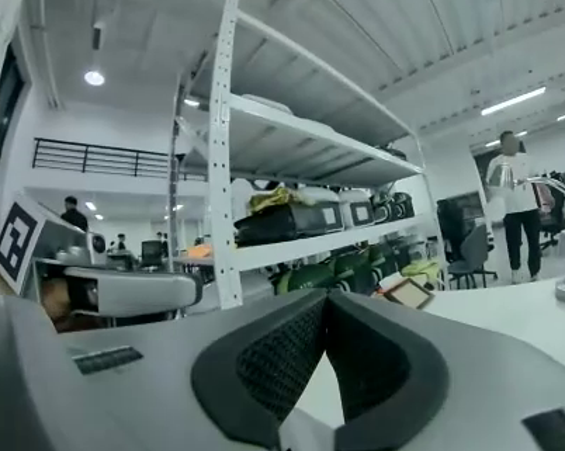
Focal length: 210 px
Hey, which is nearer the camera, point (253, 4) or point (392, 93)?
[A] point (253, 4) [B] point (392, 93)
A
Estimate the distance from the camera to point (234, 285).
[A] 0.49 metres [B] 0.74 metres [C] 1.13 metres
A
which of point (367, 201) and point (456, 309) does the camera see from farther away
[A] point (367, 201) [B] point (456, 309)
A
Is point (388, 31) less than 0.9 metres away from where the picture was taken?
[A] Yes [B] No
B
Is distance camera to point (444, 17) smaller than 0.44 metres?
[A] Yes [B] No
B
